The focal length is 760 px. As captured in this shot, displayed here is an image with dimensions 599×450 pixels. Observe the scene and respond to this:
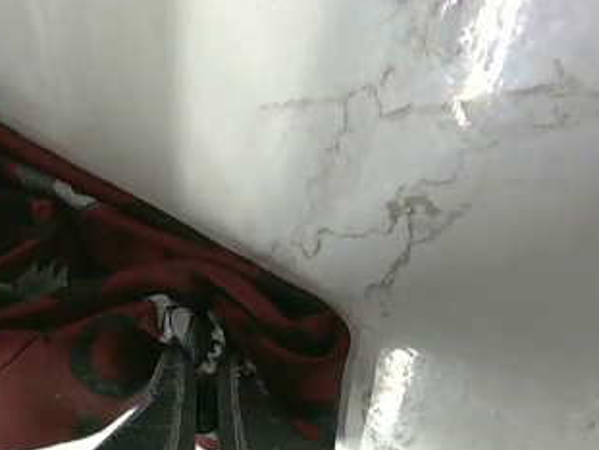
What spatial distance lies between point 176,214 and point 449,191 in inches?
2.46

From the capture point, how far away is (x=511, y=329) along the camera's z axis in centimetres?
11.3

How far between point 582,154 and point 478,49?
0.058 feet

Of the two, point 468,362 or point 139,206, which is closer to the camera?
point 468,362

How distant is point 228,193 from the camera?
137mm

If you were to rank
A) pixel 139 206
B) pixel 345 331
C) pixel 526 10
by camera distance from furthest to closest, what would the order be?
pixel 139 206
pixel 345 331
pixel 526 10

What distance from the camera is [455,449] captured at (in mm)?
135

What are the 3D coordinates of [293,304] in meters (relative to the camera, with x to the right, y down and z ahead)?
(-0.001, 0.015, 0.138)

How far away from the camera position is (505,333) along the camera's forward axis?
0.114 m

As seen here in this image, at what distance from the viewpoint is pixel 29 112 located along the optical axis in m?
0.165

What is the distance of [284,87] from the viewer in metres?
0.116

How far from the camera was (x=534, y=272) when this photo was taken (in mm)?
106

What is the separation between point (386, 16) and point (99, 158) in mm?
79

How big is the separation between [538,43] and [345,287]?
0.055 metres

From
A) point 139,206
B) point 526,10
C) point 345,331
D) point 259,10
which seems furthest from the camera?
point 139,206

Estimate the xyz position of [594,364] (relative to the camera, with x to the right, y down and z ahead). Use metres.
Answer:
(0.040, 0.019, 0.108)

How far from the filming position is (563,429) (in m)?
0.117

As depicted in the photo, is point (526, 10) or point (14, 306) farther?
point (14, 306)

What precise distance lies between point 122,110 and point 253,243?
0.036 metres

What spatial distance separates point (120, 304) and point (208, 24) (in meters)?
0.055

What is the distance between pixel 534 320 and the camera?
0.110 meters

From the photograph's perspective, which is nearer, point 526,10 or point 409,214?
point 526,10

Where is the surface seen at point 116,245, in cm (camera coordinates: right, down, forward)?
(-3.8, 0.4, 15.3)
